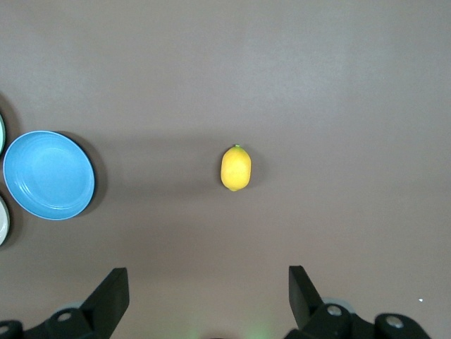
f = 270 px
how wide is the lemon at (235,169), more than 10 cm? Write 1 for yes and 0 for no.

0

Please compute the straight-line distance between the lemon at (235,169) and the blue plate at (48,175). No need to be exact.

42 cm

The lemon at (235,169) — how long is it? No need to be exact.

9 cm

